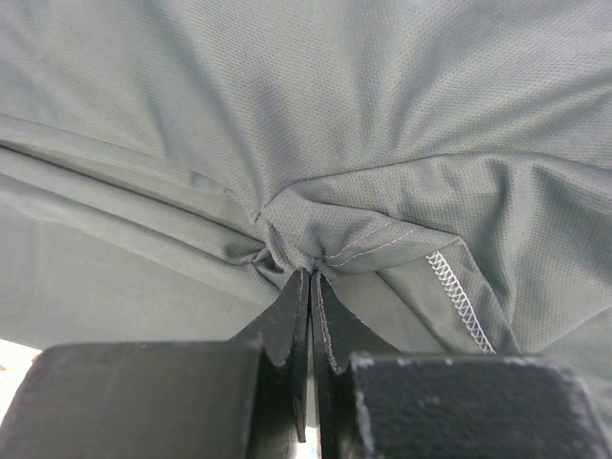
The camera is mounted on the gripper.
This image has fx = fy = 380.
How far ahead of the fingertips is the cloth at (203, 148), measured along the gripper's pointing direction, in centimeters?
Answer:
4.9 cm.
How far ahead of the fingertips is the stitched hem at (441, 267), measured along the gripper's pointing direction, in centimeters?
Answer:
1.3 cm.
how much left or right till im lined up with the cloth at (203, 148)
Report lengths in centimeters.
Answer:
Left by 4.6 cm.
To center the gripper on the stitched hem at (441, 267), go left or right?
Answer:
Right.
